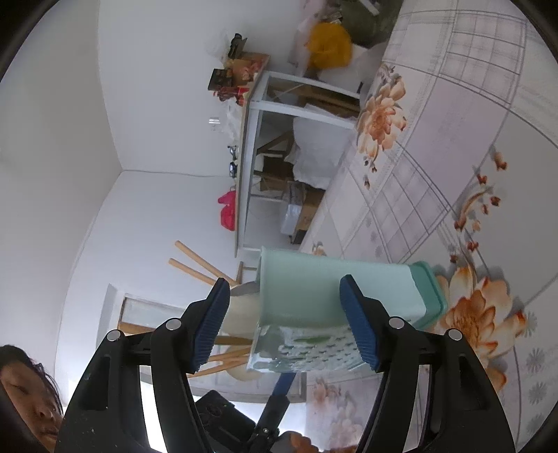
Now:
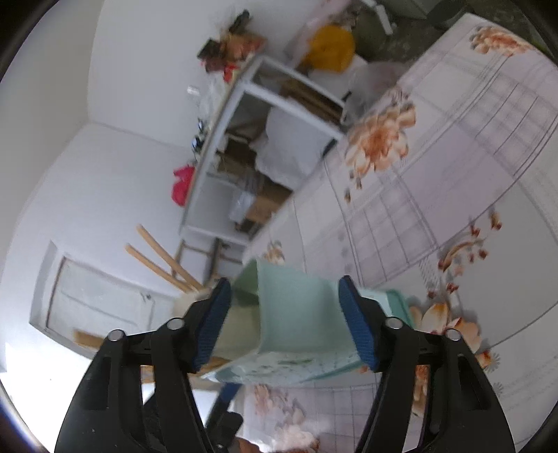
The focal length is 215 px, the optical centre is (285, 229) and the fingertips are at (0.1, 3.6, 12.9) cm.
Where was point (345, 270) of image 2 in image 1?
[376, 254]
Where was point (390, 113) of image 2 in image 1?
[383, 91]
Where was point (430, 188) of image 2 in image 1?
[432, 151]
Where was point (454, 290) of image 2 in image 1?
[475, 248]
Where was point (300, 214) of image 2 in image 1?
[333, 211]
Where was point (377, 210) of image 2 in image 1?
[393, 188]
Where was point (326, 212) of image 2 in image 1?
[353, 203]
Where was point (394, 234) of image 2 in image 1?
[410, 206]
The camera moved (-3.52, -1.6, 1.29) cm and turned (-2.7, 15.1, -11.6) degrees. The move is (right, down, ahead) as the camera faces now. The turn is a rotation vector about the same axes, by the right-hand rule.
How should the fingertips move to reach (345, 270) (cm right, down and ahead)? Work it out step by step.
Match in image 1: (376, 254)
Lens distortion: too large to triangulate
Depth by eye ≈ 24.0 cm
Right of the camera ≈ 7.0 cm
Down from the camera ≈ 4.8 cm
Offset = (right, down, depth) - fingertips = (7.0, 4.8, 24.0) - (0.1, 3.6, 12.9) = (6.9, 1.2, 11.1) cm
Between the fingers? no
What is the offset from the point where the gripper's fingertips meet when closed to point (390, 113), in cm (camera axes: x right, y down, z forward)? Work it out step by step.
Match in image 1: (383, 91)
Lens distortion: too large to triangulate
Depth by eye ≈ 23.5 cm
Right of the camera ≈ 14.2 cm
Down from the camera ≈ -15.8 cm
Offset = (right, down, depth) - fingertips = (14.2, -15.8, 23.5) - (0.1, 3.6, 12.9) = (14.1, -19.4, 10.6) cm
Between the fingers? no
